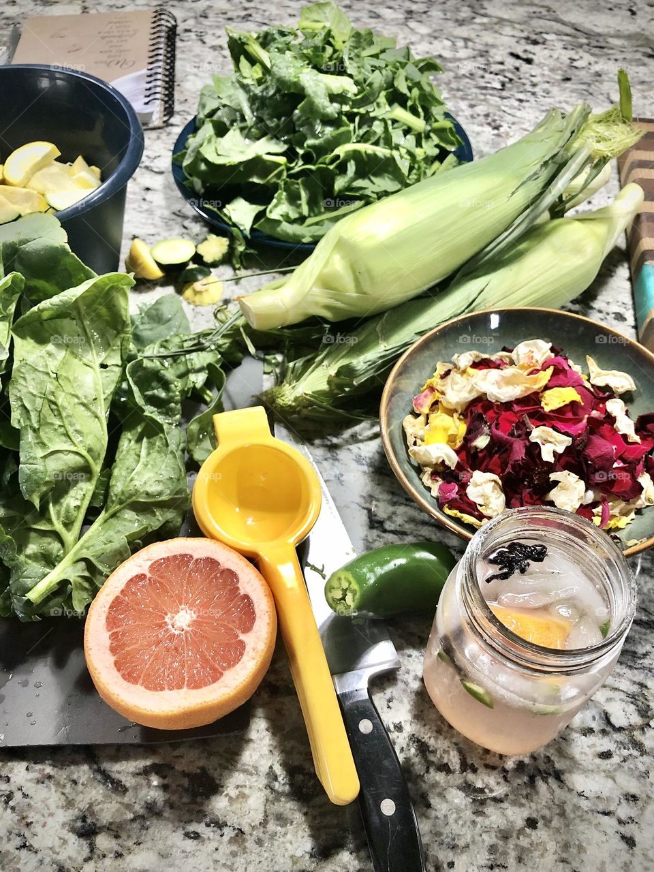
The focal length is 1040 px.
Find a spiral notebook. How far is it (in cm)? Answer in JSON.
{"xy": [111, 53], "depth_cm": 86.5}
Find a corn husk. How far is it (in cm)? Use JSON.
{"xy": [442, 223], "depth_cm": 66.9}
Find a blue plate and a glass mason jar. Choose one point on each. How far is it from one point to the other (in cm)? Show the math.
Blue plate: at (255, 234), depth ≈ 72.9 cm
Glass mason jar: at (509, 663), depth ≈ 47.6 cm
Difference across the image ≈ 28.0 cm
Depth difference = 72.9 - 47.6 = 25.3 cm
Total distance = √(difference across the image² + depth difference²) = √(28.0² + 25.3²) = 37.7 cm
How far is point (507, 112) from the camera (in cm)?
87.4
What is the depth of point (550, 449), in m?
0.570
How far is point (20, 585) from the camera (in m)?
0.537
